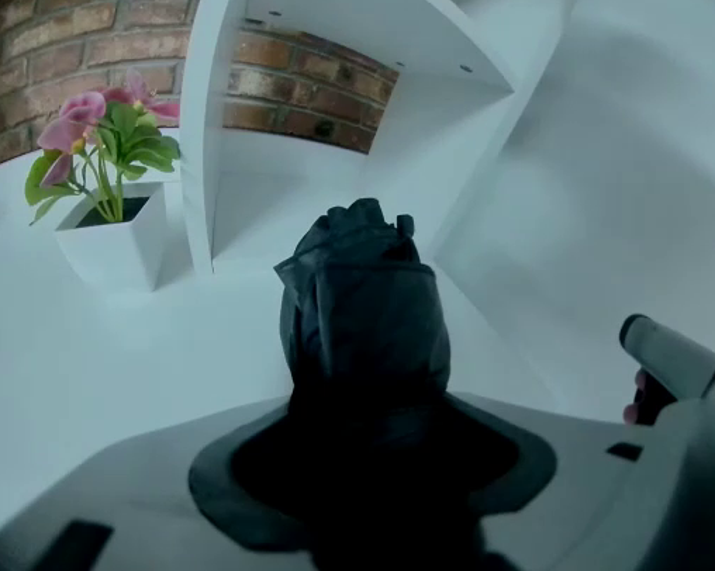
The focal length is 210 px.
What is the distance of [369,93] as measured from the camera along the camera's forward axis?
361 millimetres

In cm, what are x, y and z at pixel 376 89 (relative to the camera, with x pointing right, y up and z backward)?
(3.3, 42.3, -35.8)

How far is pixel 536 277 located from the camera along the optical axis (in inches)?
12.27

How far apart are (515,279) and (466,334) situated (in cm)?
22.2

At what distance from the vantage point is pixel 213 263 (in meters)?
0.170

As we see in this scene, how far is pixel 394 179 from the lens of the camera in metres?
0.335

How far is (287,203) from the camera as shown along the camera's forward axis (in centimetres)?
28.2

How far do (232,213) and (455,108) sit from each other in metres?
0.309

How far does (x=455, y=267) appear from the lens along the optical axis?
18.75 inches

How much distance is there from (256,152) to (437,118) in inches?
10.98

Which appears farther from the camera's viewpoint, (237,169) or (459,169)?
(237,169)

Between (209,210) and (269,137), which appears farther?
(269,137)

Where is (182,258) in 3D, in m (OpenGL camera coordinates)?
(-0.160, 0.025, -0.165)

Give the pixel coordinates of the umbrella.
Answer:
(363,303)

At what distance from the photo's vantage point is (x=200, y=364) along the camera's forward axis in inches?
4.81

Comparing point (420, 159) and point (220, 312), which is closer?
point (220, 312)

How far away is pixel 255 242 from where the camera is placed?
0.208 meters

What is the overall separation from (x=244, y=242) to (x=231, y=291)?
0.060 meters
